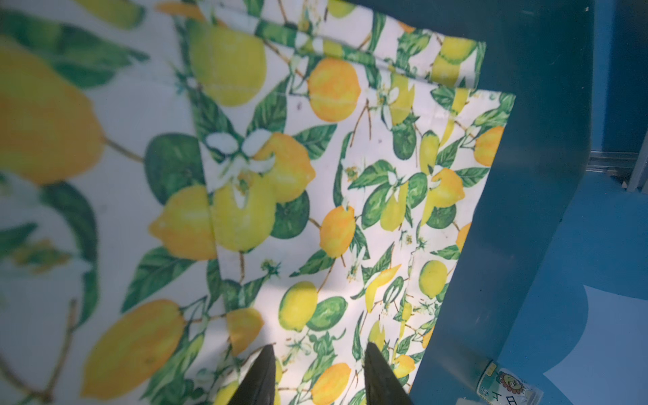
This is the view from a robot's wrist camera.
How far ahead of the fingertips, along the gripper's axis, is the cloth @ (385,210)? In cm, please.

4.4cm

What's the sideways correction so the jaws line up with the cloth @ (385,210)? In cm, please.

right: 3.5cm

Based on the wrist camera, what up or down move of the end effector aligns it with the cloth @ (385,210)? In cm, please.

up: 3.9cm

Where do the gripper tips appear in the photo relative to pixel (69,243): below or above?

below

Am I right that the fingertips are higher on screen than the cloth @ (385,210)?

no

